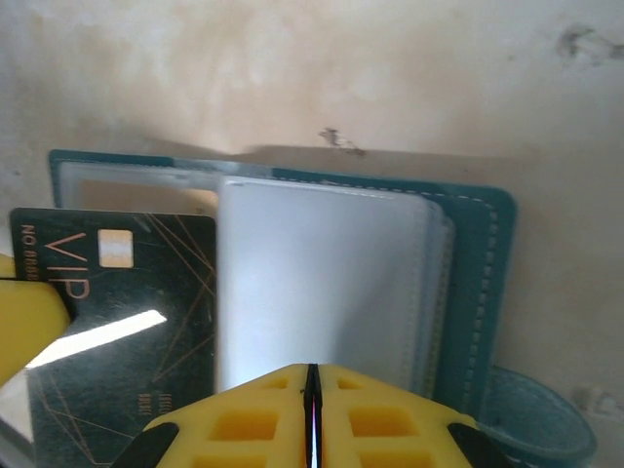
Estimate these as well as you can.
**how much deeper in the frame is the black VIP credit card near [118, 323] than the teal card holder near [478, 293]**
around 27 mm

**Now find how far the teal card holder near [478, 293] is from the black VIP credit card near [118, 323].**
around 97 mm

**How far does the point at [193, 207] lie from the point of view of this shot?**
around 114 mm

**Please report the distance between the lens and the point at [87, 19].**
around 140 mm

**The point at [381, 215] is how far from the camera?**
around 84 mm

**Camera-to-point at [342, 406] range?**
around 70 mm

